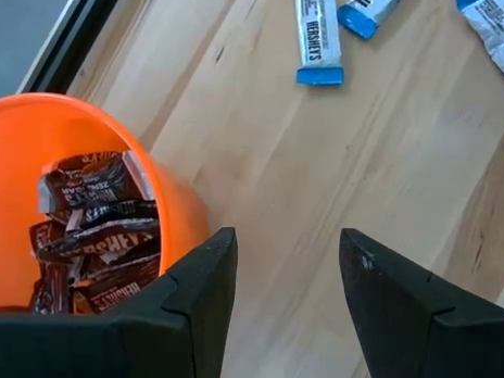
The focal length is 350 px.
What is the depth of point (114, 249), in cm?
20.3
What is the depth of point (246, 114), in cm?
27.0
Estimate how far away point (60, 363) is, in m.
0.036
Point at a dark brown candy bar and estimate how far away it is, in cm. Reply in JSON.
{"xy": [121, 235], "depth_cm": 20.1}
